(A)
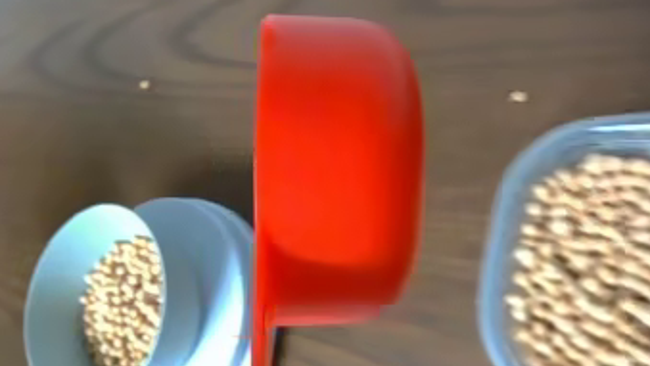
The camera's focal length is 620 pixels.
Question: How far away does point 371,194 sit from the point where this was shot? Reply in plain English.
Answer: Point 371,194 lies at roughly 10.4 cm from the camera.

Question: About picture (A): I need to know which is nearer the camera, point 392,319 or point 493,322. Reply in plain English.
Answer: Looking at point 392,319 and point 493,322, the camera sits closer to point 493,322.

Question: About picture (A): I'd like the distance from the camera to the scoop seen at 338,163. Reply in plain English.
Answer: From the lens, the scoop seen at 338,163 is about 10.3 cm away.

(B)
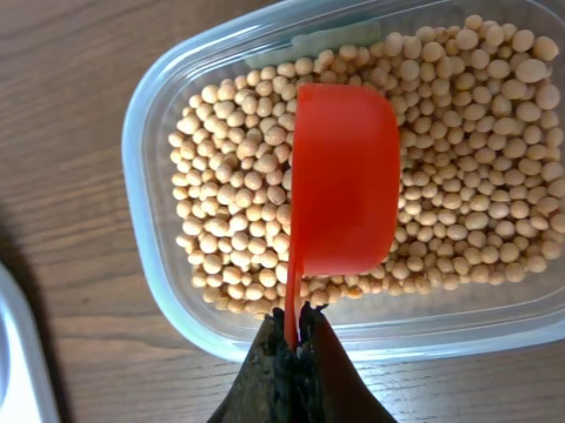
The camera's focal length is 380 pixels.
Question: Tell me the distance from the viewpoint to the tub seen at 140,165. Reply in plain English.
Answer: Relative to the camera, the tub seen at 140,165 sits at a depth of 13.8 cm.

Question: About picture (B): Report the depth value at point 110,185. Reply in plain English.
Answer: Seen from the camera, point 110,185 lies at a depth of 22.5 cm.

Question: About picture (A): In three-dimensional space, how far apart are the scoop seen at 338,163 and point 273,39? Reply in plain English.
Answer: The scoop seen at 338,163 and point 273,39 sit about 2.6 cm from each other.

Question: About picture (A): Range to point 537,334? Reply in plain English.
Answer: Point 537,334 sits 24.7 cm from the camera.

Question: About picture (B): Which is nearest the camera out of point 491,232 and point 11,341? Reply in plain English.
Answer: Of the two, point 491,232 and point 11,341, the one nearest the camera is point 491,232.

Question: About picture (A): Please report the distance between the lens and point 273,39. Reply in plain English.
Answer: Point 273,39 appears at a camera distance of 11.0 cm.

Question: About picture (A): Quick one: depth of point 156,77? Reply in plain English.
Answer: Point 156,77 appears at a camera distance of 49.4 cm.

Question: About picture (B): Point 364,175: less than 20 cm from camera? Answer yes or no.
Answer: yes

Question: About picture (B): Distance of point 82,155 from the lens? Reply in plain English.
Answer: Measured from the camera, point 82,155 is 22.8 cm away.

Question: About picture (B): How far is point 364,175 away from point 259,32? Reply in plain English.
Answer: Point 364,175 and point 259,32 are 6.1 cm apart.

